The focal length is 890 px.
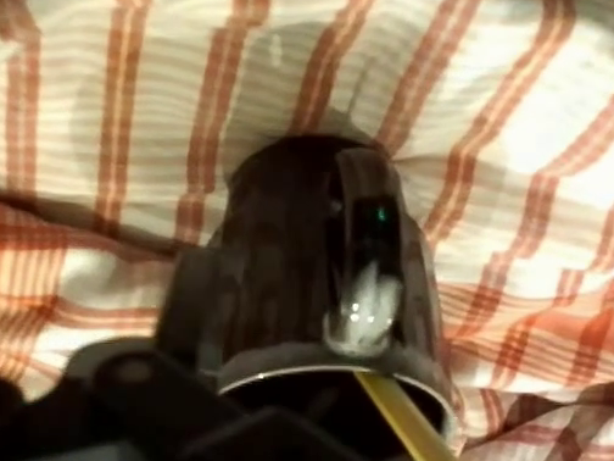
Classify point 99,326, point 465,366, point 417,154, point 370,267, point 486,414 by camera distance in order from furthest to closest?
point 486,414
point 465,366
point 99,326
point 417,154
point 370,267

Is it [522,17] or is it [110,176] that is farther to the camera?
[110,176]

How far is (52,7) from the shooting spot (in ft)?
0.655

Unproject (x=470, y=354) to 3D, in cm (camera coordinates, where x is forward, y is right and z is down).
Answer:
(38.5, 6.9, 5.2)

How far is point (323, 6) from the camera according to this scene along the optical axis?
0.220 meters

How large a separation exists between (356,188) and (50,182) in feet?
0.370

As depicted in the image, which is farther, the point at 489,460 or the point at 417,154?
the point at 489,460

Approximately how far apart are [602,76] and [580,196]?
0.195 ft

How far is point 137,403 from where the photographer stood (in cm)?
10.9

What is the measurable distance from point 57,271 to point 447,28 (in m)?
0.152

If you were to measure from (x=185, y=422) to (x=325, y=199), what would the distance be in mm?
150

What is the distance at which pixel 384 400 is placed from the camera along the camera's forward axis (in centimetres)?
22.1

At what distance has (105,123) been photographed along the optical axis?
274 millimetres

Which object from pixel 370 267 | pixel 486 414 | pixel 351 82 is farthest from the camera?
pixel 486 414

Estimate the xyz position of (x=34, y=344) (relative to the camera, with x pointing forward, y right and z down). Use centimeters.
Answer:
(31.3, -9.5, 4.0)

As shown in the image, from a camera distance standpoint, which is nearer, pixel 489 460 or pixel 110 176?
pixel 110 176

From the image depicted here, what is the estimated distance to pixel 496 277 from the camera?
0.332 m

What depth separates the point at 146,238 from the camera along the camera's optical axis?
31.7 cm

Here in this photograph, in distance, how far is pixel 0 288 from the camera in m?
0.296

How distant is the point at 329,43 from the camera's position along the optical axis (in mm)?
244

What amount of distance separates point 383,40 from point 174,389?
0.151 meters

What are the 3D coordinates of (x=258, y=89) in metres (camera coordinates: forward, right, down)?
(0.264, -0.014, -0.042)

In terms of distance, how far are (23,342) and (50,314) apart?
0.016 m
